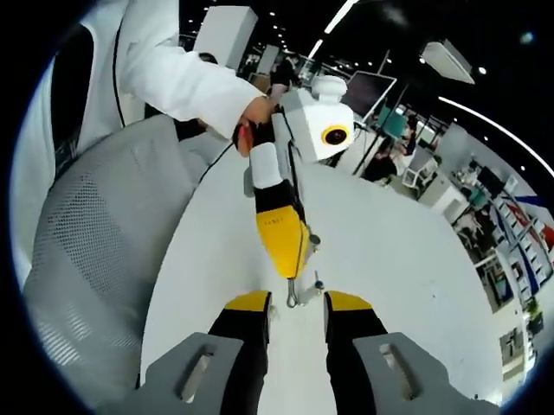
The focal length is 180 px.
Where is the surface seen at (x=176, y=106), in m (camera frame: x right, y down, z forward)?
(-0.150, -0.141, 0.184)

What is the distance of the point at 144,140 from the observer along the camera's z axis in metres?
0.204

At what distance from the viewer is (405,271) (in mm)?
362

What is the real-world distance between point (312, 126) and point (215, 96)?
0.121 meters

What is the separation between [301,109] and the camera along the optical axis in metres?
0.138

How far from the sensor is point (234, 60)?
10.225 feet

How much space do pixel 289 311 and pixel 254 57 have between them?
5207 millimetres

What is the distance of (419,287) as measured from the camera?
336mm

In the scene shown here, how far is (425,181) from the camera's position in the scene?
2666 millimetres

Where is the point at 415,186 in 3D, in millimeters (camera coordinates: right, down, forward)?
(2321, -457, 2733)

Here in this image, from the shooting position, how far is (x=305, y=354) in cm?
18.8

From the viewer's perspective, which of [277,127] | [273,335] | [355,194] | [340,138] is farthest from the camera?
[355,194]

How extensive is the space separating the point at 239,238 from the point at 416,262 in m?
0.458

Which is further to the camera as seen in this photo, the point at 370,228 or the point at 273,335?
the point at 370,228

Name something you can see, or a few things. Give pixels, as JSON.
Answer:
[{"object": "cotter pin", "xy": [293, 296]}, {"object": "mesh chair", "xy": [86, 258]}]

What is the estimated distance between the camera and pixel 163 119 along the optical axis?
0.228m

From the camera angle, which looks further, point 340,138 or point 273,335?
point 273,335

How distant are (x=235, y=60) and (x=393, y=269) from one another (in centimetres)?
490.8
